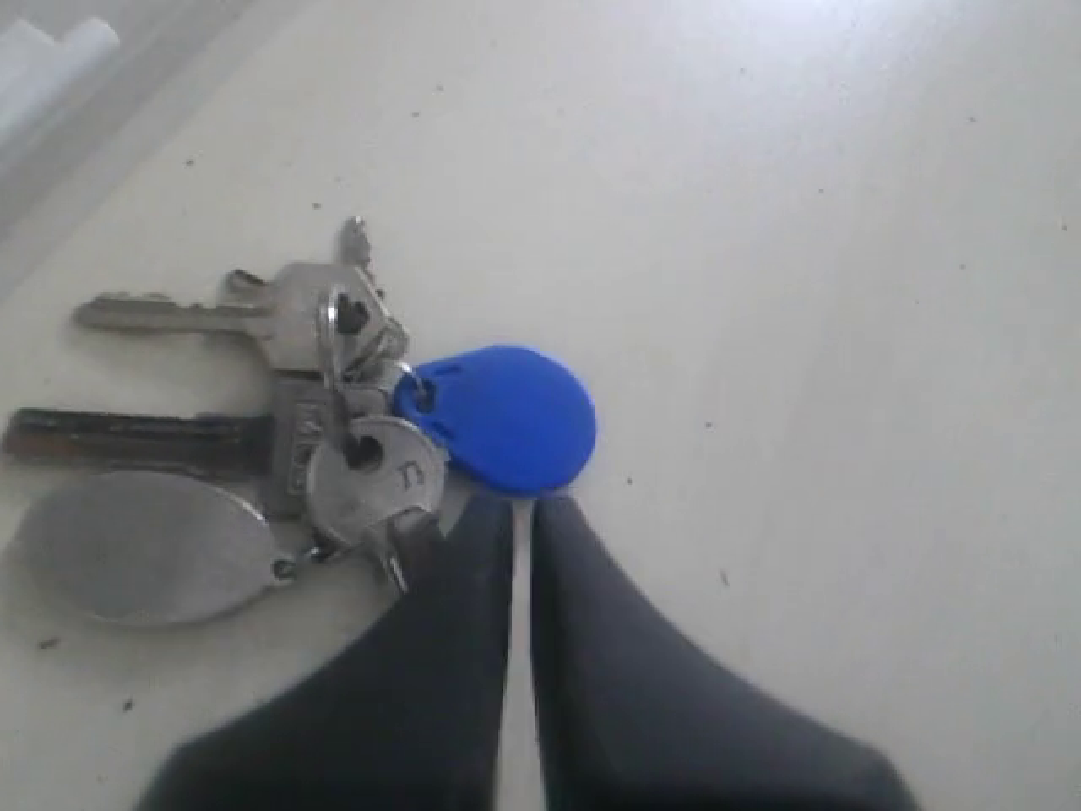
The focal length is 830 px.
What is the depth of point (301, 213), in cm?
17.1
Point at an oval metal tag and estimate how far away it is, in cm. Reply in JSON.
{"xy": [144, 544], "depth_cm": 13.6}
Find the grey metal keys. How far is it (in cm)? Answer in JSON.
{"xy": [336, 451], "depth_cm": 14.3}
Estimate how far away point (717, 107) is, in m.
0.207
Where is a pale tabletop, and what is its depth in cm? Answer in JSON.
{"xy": [811, 254], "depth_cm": 19.4}
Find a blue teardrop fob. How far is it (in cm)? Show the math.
Position in the image: (504, 421)
Edge pixels: (447, 357), (574, 479)
Span in the image = √((574 - 447)² + (479 - 357)²) = 176 px
Physical span ≈ 3.4 cm
Distance from the camera = focal length × physical span / span in the image = 830 × 3.4 / 176 = 16.0 cm
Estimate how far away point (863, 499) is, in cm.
17.1
